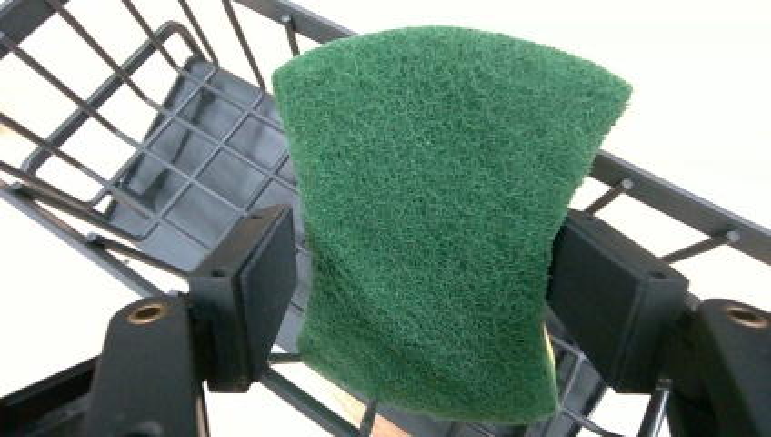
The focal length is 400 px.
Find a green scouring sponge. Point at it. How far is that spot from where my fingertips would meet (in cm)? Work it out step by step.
Where the fingertips would meet: pixel (416, 241), depth ~ 11.2 cm
Green scouring sponge: pixel (448, 121), depth ~ 7.6 cm
Ahead = object depth - fingertip depth = 7.6 - 11.2 = -3.6 cm
Right of the fingertips ~ 0.3 cm
Down from the fingertips ~ -2.5 cm
Total distance = sqrt(ahead**2 + right**2 + down**2) = sqrt((-3.6)**2 + 0.3**2 + (-2.5)**2) = 4.4 cm
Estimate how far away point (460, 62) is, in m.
0.072
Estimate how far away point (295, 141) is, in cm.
8.6
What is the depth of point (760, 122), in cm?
22.4
